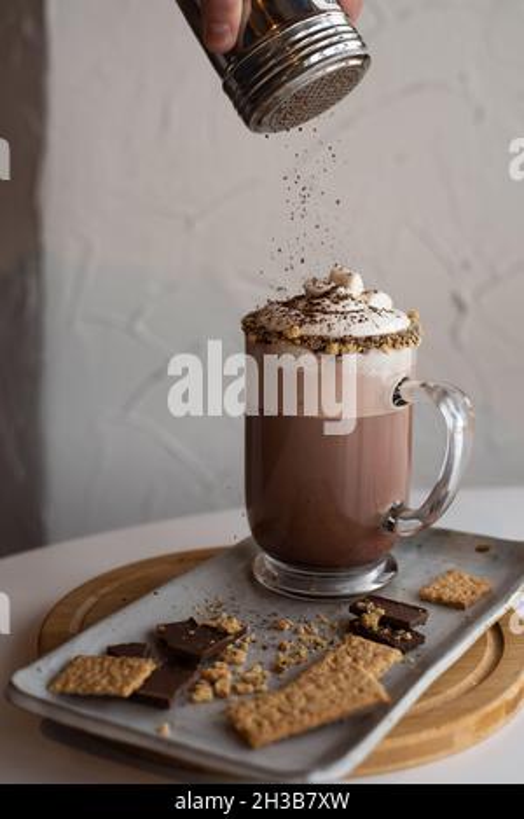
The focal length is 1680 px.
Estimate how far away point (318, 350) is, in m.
0.834
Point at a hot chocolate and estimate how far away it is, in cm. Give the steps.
Location: (341, 439)
Endpoints: (334, 596), (344, 271)
Size in pixels = √((344 - 334)² + (596 - 271)²) = 325 px
True size ≈ 16.6 cm
Depth = focal length × true size / size in pixels = 1680 × 16.6 / 325 = 85.8 cm
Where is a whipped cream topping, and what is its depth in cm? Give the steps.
Location: (336, 309)
Endpoints: (257, 313), (402, 311)
Size in pixels = √((402 - 257)² + (313 - 311)²) = 145 px
True size ≈ 7.4 cm
Depth = focal length × true size / size in pixels = 1680 × 7.4 / 145 = 85.7 cm
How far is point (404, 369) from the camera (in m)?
0.860
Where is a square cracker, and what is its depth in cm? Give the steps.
Location: (306, 702)
Endpoints: (234, 727), (378, 681)
Size in pixels = √((378 - 234)² + (727 - 681)²) = 151 px
True size ≈ 6.5 cm
Depth = focal length × true size / size in pixels = 1680 × 6.5 / 151 = 72.3 cm
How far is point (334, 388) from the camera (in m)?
0.841
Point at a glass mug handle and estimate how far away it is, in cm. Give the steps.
Location: (451, 460)
Endpoints: (418, 531), (448, 385)
Size in pixels = √((448 - 418)² + (531 - 385)²) = 149 px
True size ≈ 7.6 cm
Depth = focal length × true size / size in pixels = 1680 × 7.6 / 149 = 85.7 cm
